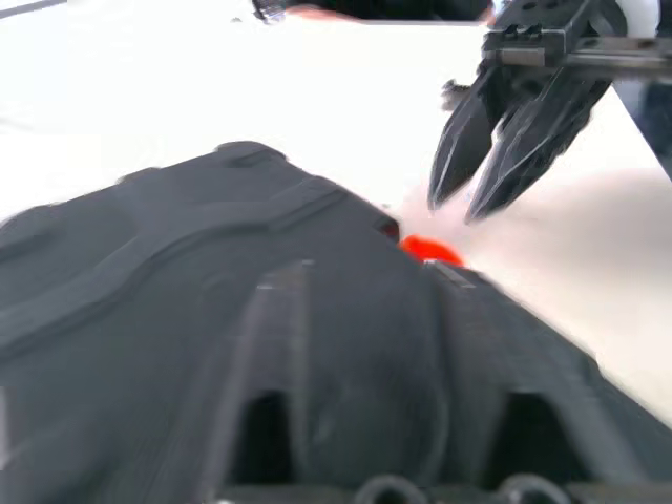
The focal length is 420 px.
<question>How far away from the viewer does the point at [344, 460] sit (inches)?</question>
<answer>approximately 3.7 inches</answer>
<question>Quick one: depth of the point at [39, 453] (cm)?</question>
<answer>approximately 10.4 centimetres</answer>
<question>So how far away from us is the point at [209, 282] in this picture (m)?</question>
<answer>approximately 0.141 metres</answer>
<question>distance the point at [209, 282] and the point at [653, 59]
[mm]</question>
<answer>approximately 179 millimetres</answer>
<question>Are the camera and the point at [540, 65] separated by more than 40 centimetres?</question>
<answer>nope</answer>
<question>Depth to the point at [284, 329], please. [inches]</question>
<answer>approximately 2.7 inches</answer>
